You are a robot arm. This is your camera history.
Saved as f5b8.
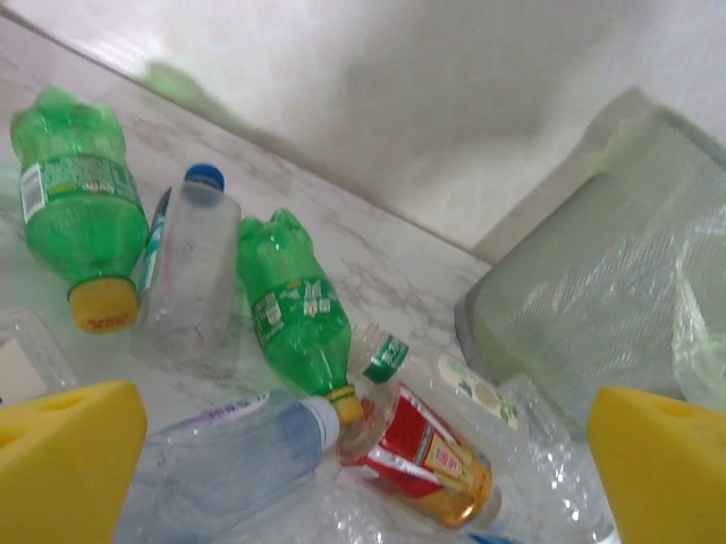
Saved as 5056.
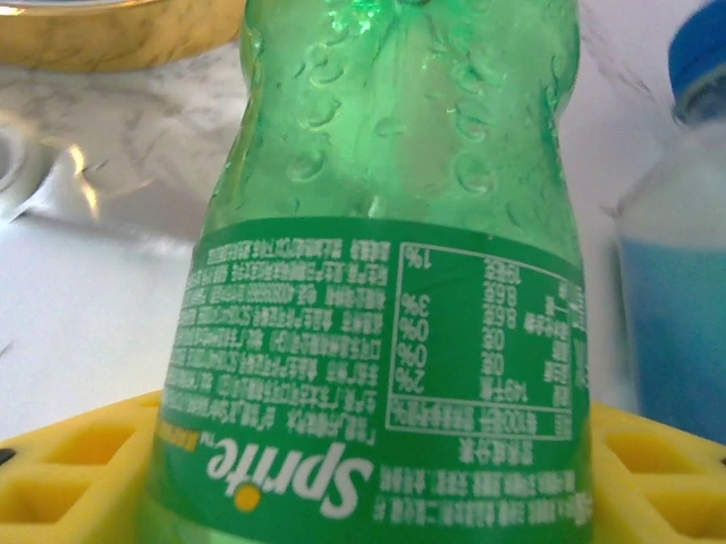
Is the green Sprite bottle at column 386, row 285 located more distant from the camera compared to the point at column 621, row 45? No
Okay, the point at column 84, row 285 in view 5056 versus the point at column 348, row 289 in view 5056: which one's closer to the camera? The point at column 348, row 289 in view 5056 is nearer the lens.
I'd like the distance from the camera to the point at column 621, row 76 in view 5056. About 5.6 inches.
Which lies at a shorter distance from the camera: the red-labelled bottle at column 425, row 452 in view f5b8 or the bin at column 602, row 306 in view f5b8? I'd say the red-labelled bottle.
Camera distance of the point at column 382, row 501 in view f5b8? I'd estimate 11.5 inches.
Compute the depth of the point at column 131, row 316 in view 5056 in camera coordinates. Estimated at 4.2 inches.
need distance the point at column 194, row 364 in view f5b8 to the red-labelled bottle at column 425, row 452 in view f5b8 About 6.1 inches.
